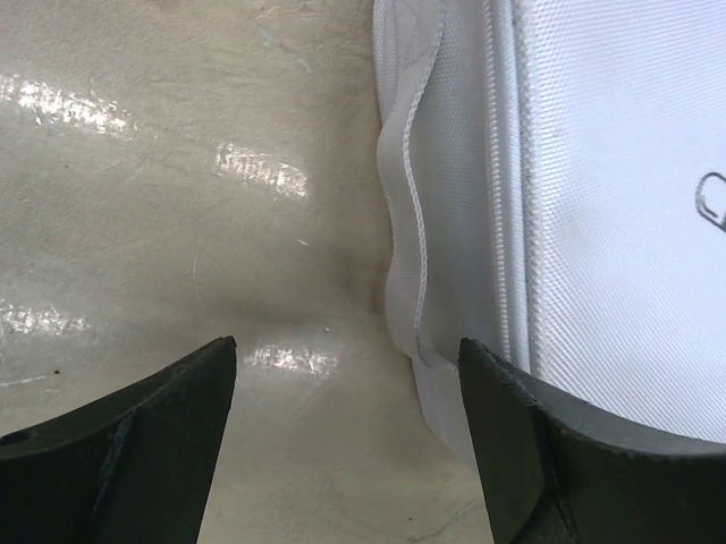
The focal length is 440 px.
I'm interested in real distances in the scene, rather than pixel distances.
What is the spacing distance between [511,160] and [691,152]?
0.076 m

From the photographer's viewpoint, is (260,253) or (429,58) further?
(260,253)

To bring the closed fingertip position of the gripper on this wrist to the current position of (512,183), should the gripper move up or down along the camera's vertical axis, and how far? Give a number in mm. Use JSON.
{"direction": "up", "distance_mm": 50}

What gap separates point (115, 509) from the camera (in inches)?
3.00

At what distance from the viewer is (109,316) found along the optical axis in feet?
0.552

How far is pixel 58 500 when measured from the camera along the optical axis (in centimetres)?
6.3

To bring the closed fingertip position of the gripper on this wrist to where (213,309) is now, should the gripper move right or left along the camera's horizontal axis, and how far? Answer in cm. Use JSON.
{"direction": "left", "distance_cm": 5.7}

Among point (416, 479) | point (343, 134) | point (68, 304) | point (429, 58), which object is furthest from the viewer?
point (416, 479)

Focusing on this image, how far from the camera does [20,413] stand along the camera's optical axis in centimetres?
16.1

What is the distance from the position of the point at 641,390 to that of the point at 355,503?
14.7cm

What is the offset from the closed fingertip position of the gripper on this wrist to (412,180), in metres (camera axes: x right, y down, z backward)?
(0.023, -0.058, -0.008)

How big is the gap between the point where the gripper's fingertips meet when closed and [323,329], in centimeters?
5.7

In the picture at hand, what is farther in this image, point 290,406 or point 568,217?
point 290,406

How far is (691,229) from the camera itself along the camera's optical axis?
153 mm

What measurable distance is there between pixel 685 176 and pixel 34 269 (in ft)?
0.753

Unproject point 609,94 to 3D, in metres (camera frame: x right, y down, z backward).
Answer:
(0.070, -0.053, -0.129)

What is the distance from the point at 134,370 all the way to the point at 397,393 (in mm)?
121

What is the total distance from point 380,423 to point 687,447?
0.171 metres

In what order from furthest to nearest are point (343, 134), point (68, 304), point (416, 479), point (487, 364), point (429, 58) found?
point (416, 479), point (343, 134), point (68, 304), point (429, 58), point (487, 364)

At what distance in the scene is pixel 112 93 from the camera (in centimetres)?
15.8

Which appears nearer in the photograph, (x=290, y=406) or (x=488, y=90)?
(x=488, y=90)

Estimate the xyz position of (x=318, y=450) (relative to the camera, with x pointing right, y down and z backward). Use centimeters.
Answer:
(-2.5, 8.4, -21.1)

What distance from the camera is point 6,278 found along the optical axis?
154 mm

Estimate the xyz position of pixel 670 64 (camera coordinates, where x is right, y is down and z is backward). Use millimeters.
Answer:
(95, -67, -138)

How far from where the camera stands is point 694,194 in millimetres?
151

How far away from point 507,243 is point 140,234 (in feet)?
0.440

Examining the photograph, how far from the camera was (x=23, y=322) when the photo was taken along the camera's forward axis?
15.8 centimetres
